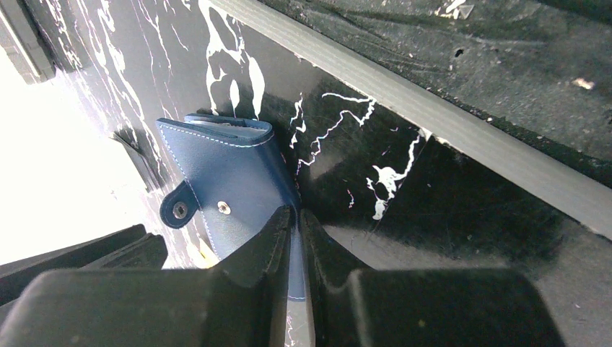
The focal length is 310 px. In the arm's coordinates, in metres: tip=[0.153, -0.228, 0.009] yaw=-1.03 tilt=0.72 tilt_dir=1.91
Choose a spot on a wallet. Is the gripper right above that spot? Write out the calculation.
Wallet: at (237, 186)
Going straight down, the gripper lands at: (300, 209)
Error right in the image ~ -0.028 m
Error up in the image ~ 0.008 m
Image right, in the arm's axes = (cos(yaw), sin(yaw)) = (cos(-1.03), sin(-1.03)) = (0.515, -0.857)
Image up, in the arm's axes = (-sin(yaw), cos(yaw)) = (0.857, 0.515)
Move = error right * image right + error up * image up = -0.028 * (0.515, -0.857) + 0.008 * (0.857, 0.515) = (-0.008, 0.028) m
Goal = tip + move = (0.153, -0.228) + (-0.008, 0.028) = (0.145, -0.200) m
Length of the move = sqrt((-0.008)**2 + 0.028**2) = 0.029 m
Lined up (within 0.02 m)? 0.029 >= 0.02, so no
